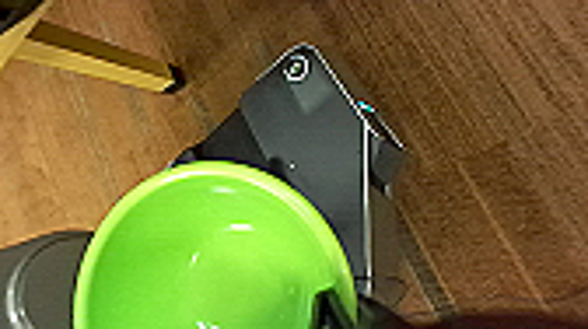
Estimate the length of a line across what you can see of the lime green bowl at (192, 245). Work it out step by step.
Actual size ≈ 12.4 cm
Edge pixels: (89, 245), (337, 245)
Size in pixels = 337 − 89 = 248 px
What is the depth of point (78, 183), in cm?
150.2
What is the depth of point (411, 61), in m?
0.832
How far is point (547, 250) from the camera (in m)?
0.720
